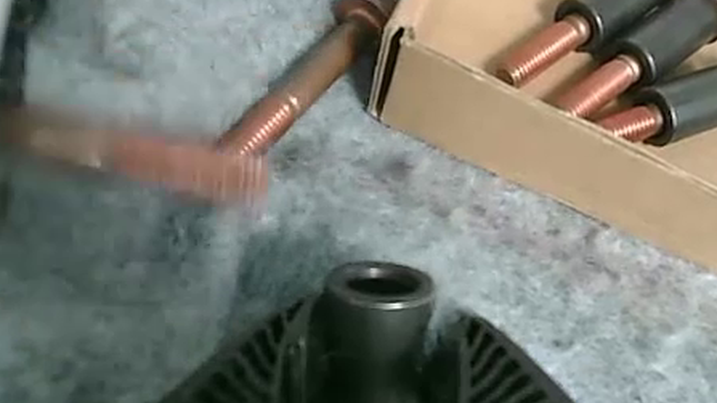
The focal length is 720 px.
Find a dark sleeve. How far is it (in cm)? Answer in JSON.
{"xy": [368, 392], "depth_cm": 11.2}
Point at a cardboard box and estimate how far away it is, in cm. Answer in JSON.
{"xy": [605, 174], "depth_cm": 18.4}
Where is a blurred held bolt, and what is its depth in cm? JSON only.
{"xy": [125, 158], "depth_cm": 17.5}
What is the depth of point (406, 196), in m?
0.192
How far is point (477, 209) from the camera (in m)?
0.195
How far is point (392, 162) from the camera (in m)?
0.196
